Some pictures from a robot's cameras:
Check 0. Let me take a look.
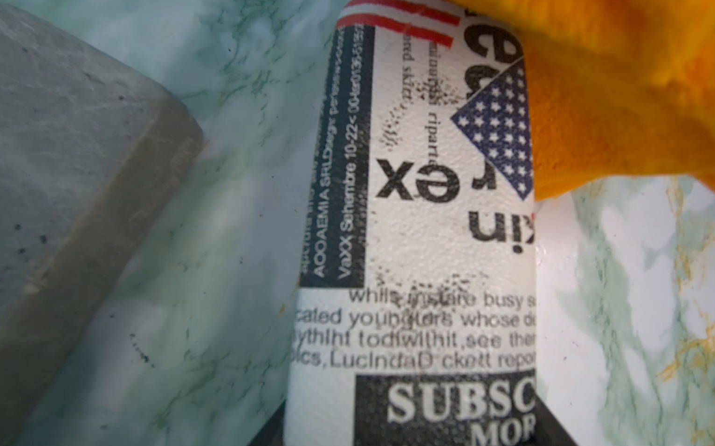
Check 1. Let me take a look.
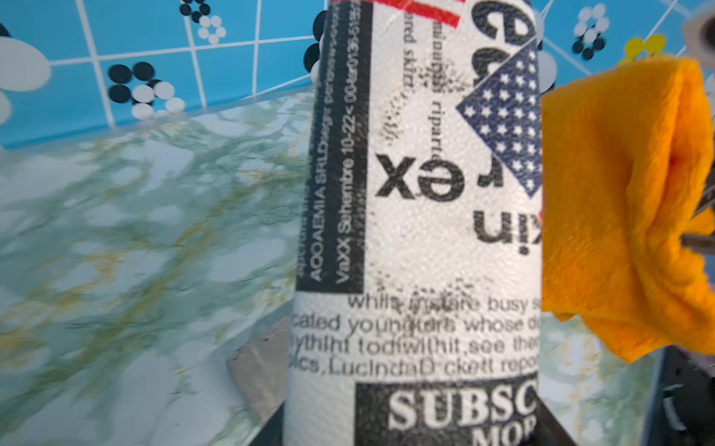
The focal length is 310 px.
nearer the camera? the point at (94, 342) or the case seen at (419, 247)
the case seen at (419, 247)
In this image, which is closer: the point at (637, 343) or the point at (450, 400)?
the point at (450, 400)
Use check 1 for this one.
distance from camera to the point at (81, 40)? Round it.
approximately 44 centimetres
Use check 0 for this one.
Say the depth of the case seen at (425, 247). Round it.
approximately 7 centimetres
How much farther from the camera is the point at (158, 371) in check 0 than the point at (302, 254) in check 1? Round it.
6 centimetres
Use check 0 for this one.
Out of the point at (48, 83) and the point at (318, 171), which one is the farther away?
the point at (48, 83)
